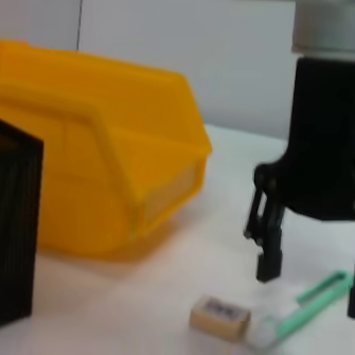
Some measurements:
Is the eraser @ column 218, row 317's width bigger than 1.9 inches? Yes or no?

no

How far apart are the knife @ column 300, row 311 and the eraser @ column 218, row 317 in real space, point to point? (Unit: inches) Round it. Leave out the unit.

2

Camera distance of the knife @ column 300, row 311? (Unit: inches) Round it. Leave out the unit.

16

